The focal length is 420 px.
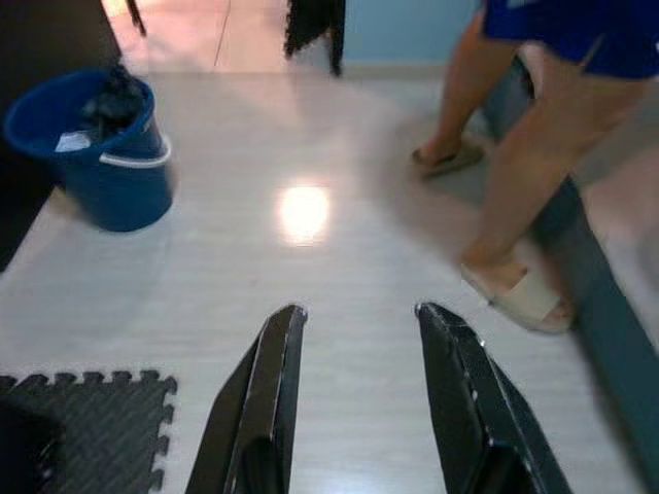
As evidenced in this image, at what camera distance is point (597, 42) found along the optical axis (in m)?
0.467

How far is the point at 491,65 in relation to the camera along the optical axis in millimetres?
835

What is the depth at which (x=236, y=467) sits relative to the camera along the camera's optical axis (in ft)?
0.214

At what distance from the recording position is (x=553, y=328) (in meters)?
0.871

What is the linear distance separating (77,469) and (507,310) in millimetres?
851

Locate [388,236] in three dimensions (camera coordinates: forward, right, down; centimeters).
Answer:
(102.4, 13.0, -2.7)

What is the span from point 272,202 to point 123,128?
0.381 meters

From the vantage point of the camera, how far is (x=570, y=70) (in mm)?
510

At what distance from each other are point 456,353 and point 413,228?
3.196 feet

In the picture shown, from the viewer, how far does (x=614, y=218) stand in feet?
2.397

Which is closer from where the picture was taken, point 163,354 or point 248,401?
point 248,401

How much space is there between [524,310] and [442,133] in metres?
0.444

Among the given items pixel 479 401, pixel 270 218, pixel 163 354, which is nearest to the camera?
pixel 479 401

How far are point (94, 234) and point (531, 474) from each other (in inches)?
43.93

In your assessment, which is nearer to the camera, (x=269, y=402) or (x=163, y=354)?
(x=269, y=402)

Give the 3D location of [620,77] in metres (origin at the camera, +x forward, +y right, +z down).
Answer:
(0.486, 0.328, -0.196)

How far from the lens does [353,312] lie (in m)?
0.897

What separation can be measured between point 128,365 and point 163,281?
0.192m

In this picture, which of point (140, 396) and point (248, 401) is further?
point (140, 396)

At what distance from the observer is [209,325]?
0.874m

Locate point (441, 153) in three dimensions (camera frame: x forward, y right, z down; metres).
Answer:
(1.066, 0.267, -0.235)

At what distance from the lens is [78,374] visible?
2.638ft

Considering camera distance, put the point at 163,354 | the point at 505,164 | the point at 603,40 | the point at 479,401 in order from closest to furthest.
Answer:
the point at 479,401
the point at 603,40
the point at 505,164
the point at 163,354
